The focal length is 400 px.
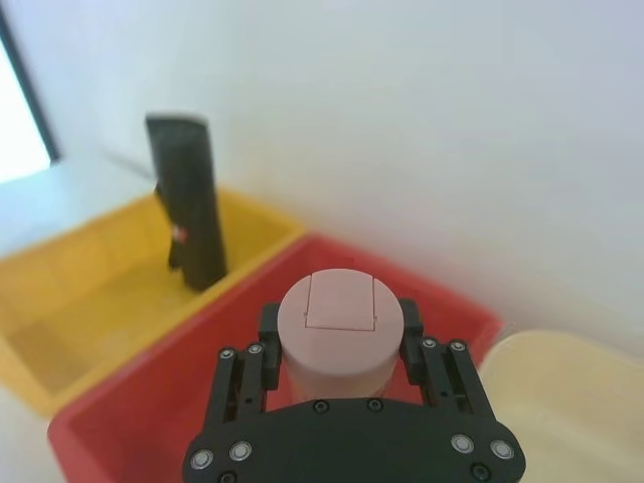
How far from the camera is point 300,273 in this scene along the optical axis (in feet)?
1.17

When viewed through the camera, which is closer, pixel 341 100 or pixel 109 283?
pixel 341 100

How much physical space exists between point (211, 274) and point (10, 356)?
6.46 inches

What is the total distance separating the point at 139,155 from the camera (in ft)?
1.95

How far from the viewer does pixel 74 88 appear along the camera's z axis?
0.63 metres

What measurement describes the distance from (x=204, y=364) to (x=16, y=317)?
18.9 cm

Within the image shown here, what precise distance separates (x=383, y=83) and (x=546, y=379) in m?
0.25

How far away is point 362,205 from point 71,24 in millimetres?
495

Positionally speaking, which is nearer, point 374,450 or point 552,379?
point 374,450

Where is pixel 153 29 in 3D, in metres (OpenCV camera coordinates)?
(-0.190, -0.236, 0.436)

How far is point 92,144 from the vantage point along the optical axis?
689mm

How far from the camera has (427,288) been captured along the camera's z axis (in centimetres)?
30.6

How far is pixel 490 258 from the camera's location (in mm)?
316

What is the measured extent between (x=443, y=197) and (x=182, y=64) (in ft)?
1.05

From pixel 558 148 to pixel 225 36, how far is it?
0.31 m

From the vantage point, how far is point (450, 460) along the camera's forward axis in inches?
3.88

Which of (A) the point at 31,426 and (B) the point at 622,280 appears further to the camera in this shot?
(A) the point at 31,426

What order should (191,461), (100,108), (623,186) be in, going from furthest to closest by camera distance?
(100,108), (623,186), (191,461)

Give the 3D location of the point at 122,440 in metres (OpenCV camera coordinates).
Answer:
(-0.130, 0.128, 0.252)

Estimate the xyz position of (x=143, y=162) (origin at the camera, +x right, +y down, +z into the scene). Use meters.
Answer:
(-0.274, -0.120, 0.597)

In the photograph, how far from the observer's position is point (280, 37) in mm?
338

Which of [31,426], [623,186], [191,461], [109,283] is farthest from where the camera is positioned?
[109,283]

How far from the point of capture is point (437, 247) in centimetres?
34.2
